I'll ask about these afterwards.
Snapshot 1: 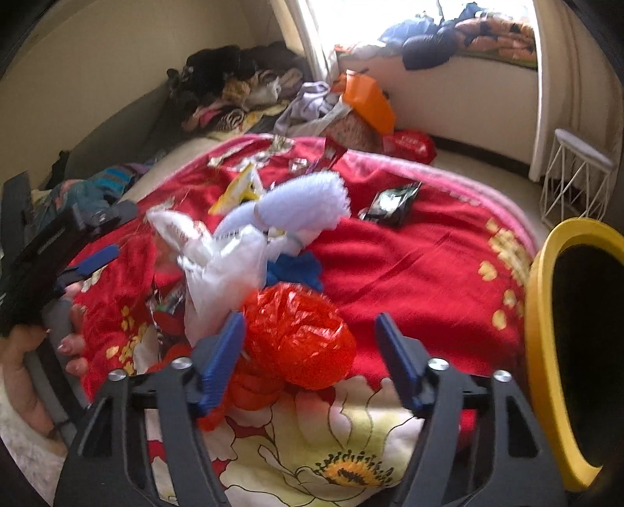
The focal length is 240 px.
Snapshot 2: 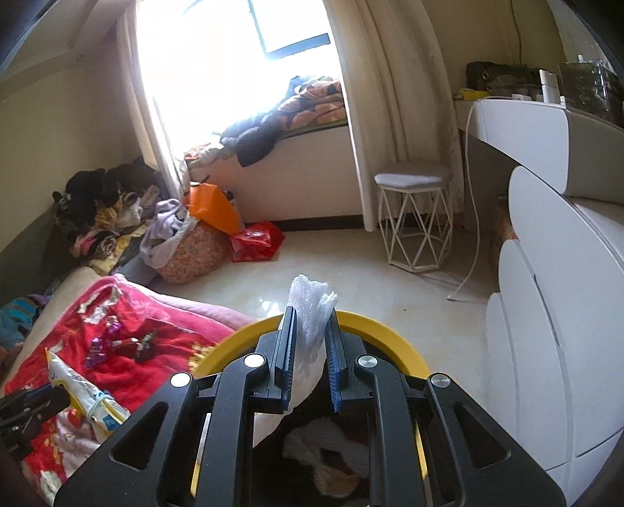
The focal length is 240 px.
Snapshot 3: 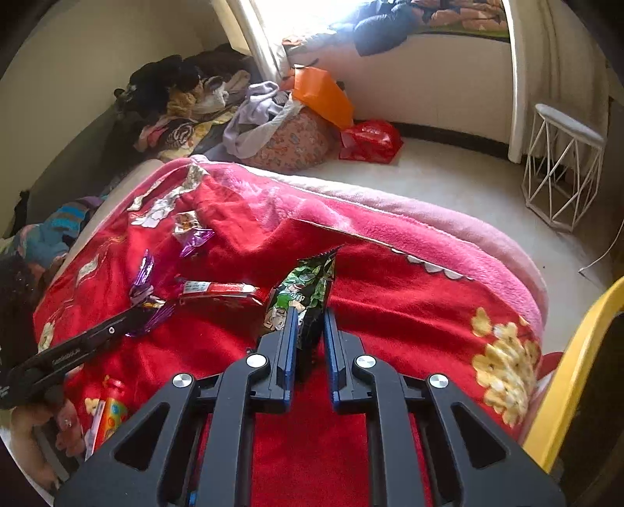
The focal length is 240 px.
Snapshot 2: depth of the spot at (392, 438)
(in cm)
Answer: 4
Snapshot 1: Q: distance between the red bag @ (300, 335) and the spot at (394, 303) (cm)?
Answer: 8
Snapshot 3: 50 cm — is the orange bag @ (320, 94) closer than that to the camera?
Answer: no
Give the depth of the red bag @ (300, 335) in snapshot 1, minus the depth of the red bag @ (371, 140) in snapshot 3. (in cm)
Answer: -101
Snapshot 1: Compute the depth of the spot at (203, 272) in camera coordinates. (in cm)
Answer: 13
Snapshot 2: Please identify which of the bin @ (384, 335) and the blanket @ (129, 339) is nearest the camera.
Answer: bin
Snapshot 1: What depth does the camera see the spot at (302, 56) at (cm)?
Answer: 132
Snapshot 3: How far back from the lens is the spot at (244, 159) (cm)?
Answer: 127
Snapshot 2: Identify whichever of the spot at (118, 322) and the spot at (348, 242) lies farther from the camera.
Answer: spot at (348, 242)
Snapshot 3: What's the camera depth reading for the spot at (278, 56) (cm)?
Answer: 120
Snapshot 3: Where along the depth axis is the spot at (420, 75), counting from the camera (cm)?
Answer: 86
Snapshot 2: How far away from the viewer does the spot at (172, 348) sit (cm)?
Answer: 31
